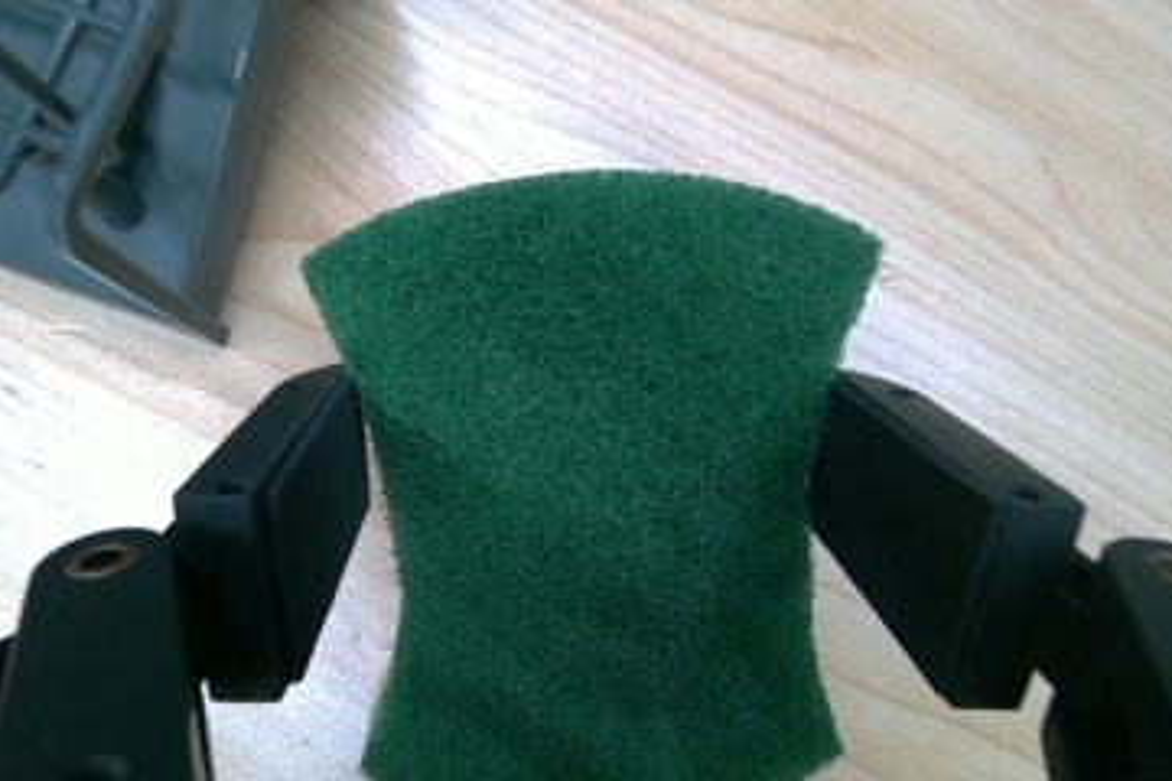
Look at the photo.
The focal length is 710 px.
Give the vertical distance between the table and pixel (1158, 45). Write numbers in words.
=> Zero centimetres
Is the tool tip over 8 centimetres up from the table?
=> No
